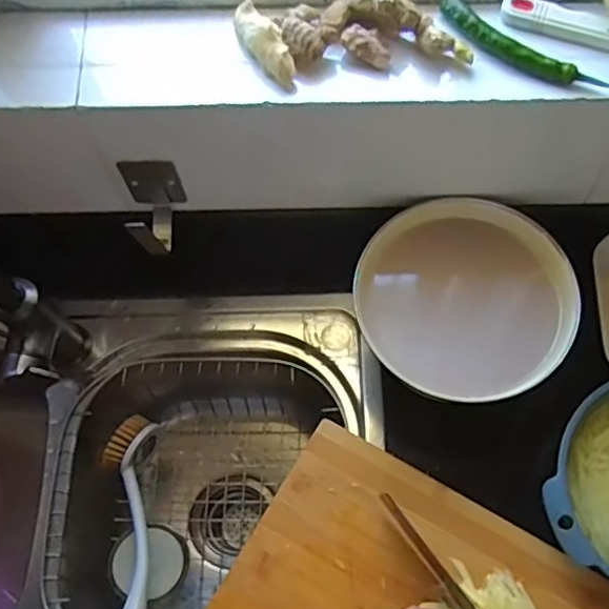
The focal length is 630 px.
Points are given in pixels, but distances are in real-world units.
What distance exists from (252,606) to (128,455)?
0.23 meters

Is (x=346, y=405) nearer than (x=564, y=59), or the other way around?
(x=564, y=59)

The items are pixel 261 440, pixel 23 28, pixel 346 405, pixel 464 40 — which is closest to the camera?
pixel 464 40

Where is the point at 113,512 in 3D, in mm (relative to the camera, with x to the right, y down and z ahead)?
(-214, 235, 708)

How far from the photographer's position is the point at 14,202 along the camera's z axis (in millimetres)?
668

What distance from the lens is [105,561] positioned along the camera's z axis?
0.68m

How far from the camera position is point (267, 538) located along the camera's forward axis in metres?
0.56

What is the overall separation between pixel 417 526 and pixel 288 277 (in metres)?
0.47

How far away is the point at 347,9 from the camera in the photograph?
0.52m

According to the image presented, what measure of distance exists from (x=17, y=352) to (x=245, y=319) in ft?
0.73

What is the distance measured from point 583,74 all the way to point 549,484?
1.104ft

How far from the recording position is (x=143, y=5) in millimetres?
551

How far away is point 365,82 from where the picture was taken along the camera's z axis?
0.54 meters

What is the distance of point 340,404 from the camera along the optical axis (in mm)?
652

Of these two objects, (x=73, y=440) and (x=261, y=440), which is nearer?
(x=73, y=440)

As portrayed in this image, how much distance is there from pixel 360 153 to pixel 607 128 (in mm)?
250

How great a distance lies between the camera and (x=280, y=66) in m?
0.50

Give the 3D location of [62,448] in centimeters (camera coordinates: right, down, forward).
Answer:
(-24.5, 14.8, 65.1)

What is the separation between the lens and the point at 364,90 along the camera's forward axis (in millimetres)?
531

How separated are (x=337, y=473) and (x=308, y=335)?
156 mm

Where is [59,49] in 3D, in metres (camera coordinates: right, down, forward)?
(-0.208, -0.216, 0.579)

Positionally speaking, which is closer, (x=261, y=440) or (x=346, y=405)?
(x=346, y=405)

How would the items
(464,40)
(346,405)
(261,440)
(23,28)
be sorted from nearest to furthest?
1. (464,40)
2. (23,28)
3. (346,405)
4. (261,440)
